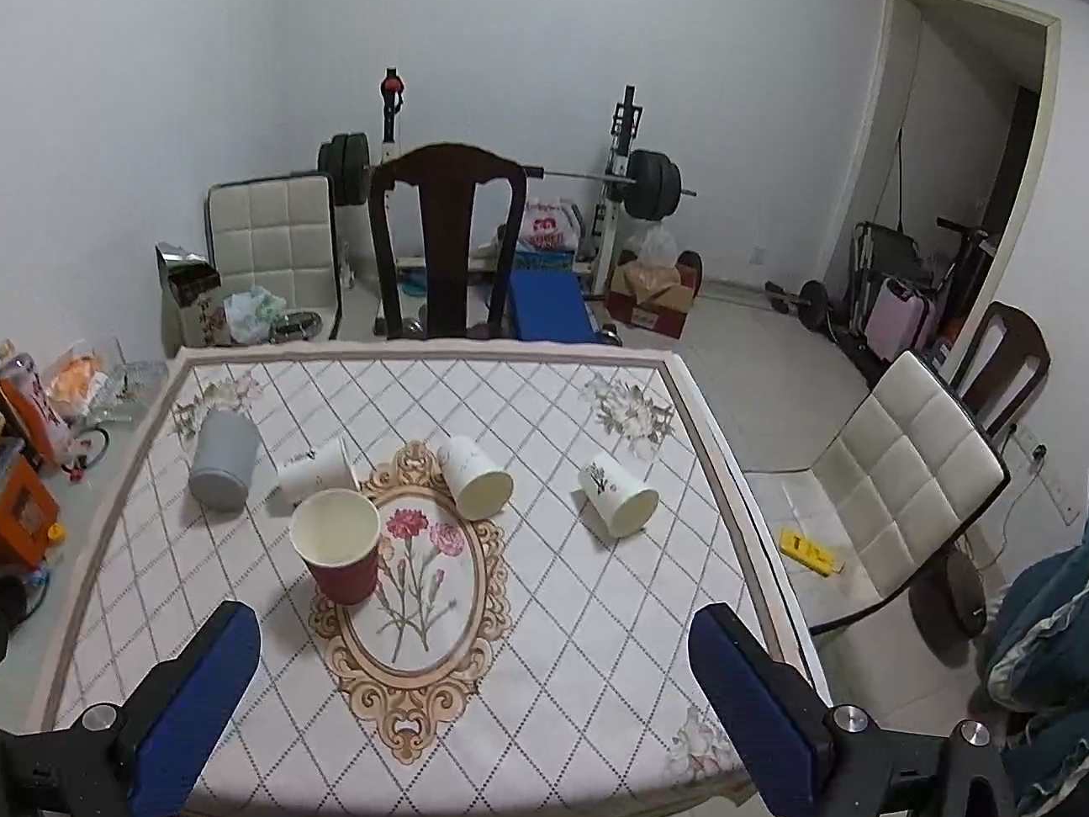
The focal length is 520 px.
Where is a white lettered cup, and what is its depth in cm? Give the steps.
Pixel: (614, 491)
Edges: (597, 455), (642, 528)
Size in the image = √((642 - 597)² + (528 - 455)²) = 86 px
Real size ≈ 10.4 cm
Depth = focal length · real size / size in the image = 520 · 10.4 / 86 = 62.9 cm
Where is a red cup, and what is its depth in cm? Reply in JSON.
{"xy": [334, 526], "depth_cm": 48.3}
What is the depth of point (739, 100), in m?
1.842
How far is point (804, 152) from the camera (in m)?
2.004
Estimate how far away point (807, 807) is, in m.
0.058
